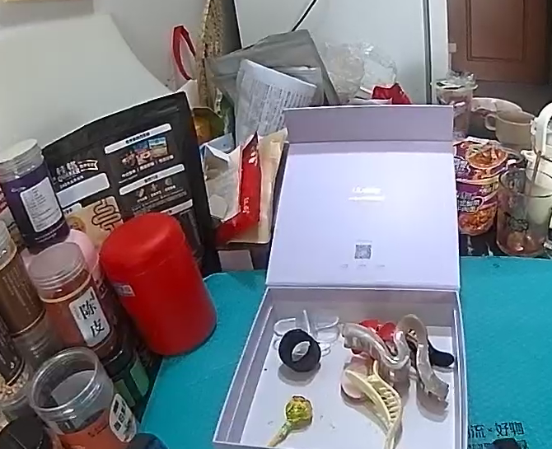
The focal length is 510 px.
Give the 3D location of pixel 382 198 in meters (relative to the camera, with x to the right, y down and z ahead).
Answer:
(0.130, -0.033, 0.613)

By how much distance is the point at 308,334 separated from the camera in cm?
53.4

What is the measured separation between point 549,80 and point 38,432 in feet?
14.021

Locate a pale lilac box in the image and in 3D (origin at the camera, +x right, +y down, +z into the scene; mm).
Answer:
(240, 384), at (-36, 157, 481)

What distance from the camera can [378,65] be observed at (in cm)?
92.1

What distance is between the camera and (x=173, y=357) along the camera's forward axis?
0.592 m

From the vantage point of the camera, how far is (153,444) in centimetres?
10.7

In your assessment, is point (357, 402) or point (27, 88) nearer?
point (357, 402)

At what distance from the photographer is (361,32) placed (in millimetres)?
1146

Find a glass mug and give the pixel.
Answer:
(529, 219)

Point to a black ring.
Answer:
(300, 353)

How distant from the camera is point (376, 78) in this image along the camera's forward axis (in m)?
0.926

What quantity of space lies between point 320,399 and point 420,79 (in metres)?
0.921

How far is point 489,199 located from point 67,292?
563 millimetres

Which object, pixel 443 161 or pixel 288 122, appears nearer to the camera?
pixel 443 161

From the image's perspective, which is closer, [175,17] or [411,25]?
[175,17]

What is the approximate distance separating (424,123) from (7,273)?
52.1cm

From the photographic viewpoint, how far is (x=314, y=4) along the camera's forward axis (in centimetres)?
113.2

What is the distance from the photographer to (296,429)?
0.468 meters

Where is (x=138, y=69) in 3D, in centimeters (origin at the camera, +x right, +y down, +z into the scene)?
(-23.3, -26.7, 81.0)

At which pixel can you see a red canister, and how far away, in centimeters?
(158, 285), 54.5 centimeters

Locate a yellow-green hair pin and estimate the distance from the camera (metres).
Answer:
(294,417), 0.467 metres
